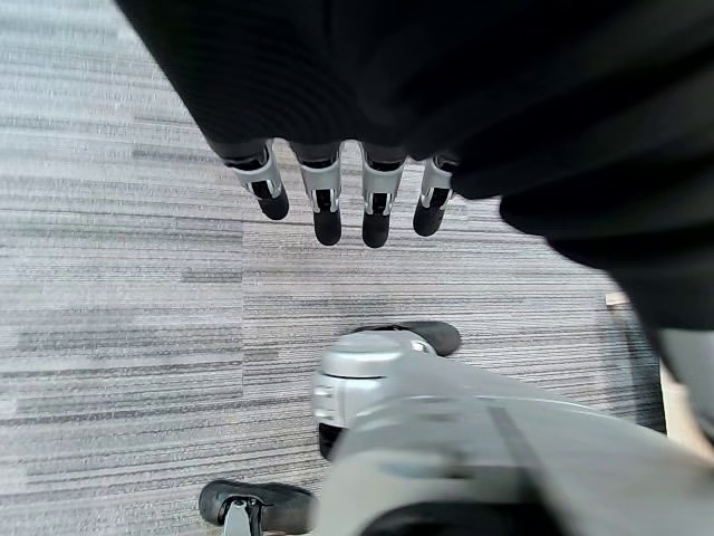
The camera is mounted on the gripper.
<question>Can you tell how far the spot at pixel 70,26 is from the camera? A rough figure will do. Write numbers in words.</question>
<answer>Fifty-five centimetres.</answer>
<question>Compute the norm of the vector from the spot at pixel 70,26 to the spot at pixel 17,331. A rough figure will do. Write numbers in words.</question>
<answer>Forty-nine centimetres.</answer>
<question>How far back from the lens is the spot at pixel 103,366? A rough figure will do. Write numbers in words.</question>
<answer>Fifty centimetres.</answer>
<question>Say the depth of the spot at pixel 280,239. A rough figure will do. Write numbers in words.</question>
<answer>Fifty-seven centimetres.</answer>
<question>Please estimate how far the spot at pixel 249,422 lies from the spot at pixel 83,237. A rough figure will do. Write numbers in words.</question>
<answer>Thirty-eight centimetres.</answer>
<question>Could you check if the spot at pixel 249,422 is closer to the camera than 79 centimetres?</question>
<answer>Yes.</answer>
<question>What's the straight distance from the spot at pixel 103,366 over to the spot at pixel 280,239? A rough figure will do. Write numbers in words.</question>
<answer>Thirty-two centimetres.</answer>
